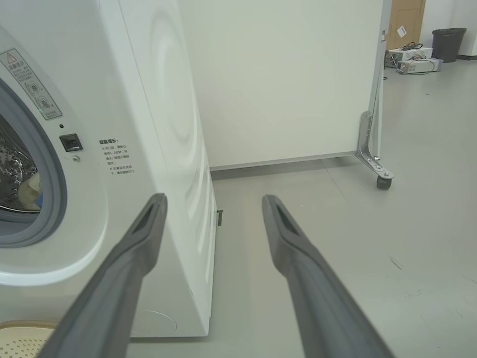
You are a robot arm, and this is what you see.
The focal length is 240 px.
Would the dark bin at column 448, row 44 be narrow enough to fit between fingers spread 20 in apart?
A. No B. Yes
B

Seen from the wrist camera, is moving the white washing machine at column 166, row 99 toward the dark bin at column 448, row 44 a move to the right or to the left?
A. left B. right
B

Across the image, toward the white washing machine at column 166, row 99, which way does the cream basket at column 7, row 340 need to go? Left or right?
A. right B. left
A

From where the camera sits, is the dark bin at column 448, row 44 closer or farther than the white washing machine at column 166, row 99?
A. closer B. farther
B

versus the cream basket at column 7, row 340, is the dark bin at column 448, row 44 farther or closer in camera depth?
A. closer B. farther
B

